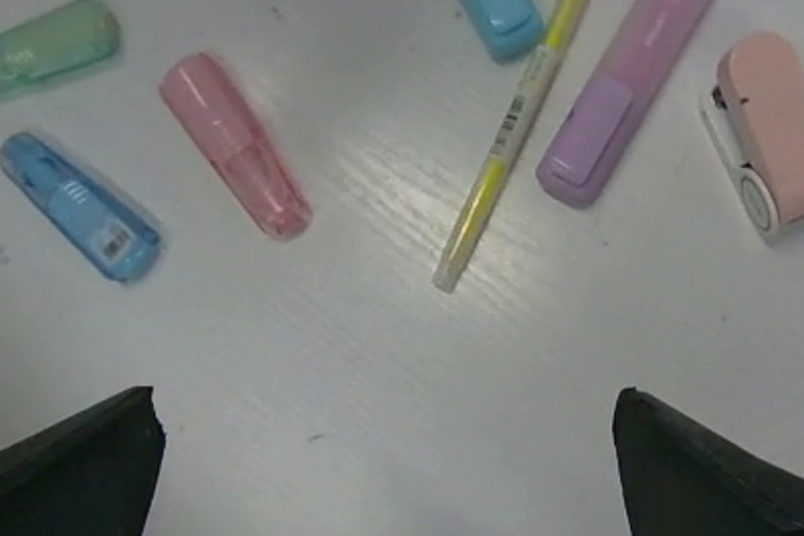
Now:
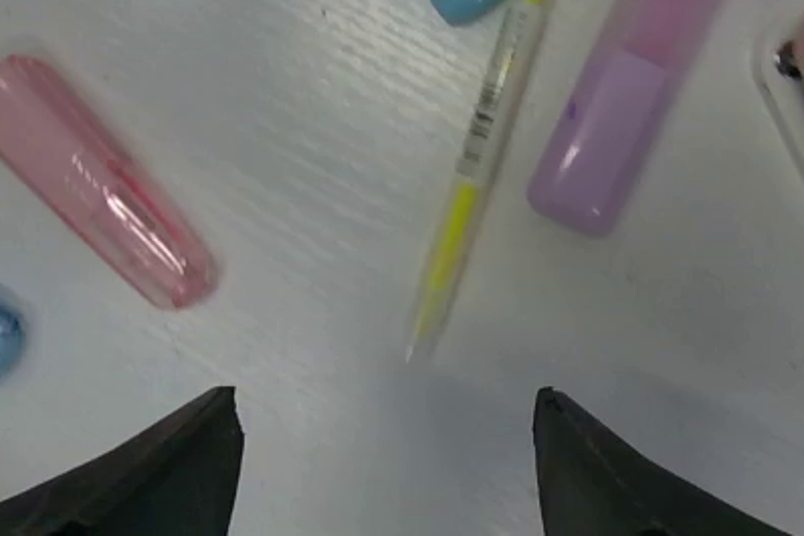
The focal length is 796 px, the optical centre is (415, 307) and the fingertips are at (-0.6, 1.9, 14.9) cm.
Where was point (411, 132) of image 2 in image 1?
[461, 135]
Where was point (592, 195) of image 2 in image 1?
[579, 168]
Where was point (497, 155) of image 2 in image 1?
[517, 150]
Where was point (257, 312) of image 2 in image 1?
[334, 245]
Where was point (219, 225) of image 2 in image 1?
[317, 188]
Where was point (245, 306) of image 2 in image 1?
[326, 241]
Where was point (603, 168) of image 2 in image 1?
[588, 151]
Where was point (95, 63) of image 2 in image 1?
[251, 68]
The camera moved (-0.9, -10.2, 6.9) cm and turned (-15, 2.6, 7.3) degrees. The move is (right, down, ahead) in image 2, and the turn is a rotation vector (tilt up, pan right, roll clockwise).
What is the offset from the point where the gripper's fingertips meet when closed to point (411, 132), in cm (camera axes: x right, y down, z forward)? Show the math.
Same point in image 1: (461, 135)
Lens distortion: small
With the camera's turn undone = (461, 135) rotated by (15, -2.6, -7.3) degrees = (389, -104)
Shift in y = -104 − 132 = -236 px
Pixels from centre = -104 − 307 = -411 px
Depth = (focal length × move down − pixels from centre × move ahead) ÷ shift = (796 × (-10.2) − (-411) × 6.9) ÷ (-236) = (-8119.2 − (-2835.9)) ÷ (-236) = -5283.3 ÷ (-236) = 22.4 cm
Right of the camera = (x − centre x) × depth ÷ focal length = (411 − 415) × 22.4 ÷ 796 = -0.1 cm
Down from the camera = (y − centre y) × depth ÷ focal length = (132 − 307) × 22.4 ÷ 796 = -4.9 cm
From the fingertips = (right, down, depth) − fingertips = (-0.1, -4.9, 22.4) − (-0.6, 1.9, 14.9) = (0.5, -6.8, 7.5) cm
If I closed now, would that point be between the fingertips? no
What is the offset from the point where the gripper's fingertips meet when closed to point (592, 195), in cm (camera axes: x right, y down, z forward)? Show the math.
Same point in image 1: (579, 168)
Lens distortion: small
With the camera's turn undone = (579, 168) rotated by (15, -2.6, -7.3) degrees = (520, -80)
Shift in y = -80 − 195 = -275 px
Pixels from centre = -80 − 307 = -387 px
Depth = (focal length × move down − pixels from centre × move ahead) ÷ shift = (796 × (-10.2) − (-387) × 6.9) ÷ (-275) = (-8119.2 − (-2670.3)) ÷ (-275) = -5448.9 ÷ (-275) = 19.8 cm
Right of the camera = (x − centre x) × depth ÷ focal length = (592 − 415) × 19.8 ÷ 796 = 4.4 cm
Down from the camera = (y − centre y) × depth ÷ focal length = (195 − 307) × 19.8 ÷ 796 = -2.8 cm
From the fingertips = (right, down, depth) − fingertips = (4.4, -2.8, 19.8) − (-0.6, 1.9, 14.9) = (5.0, -4.7, 4.9) cm
If I closed now, would that point be between the fingertips? no
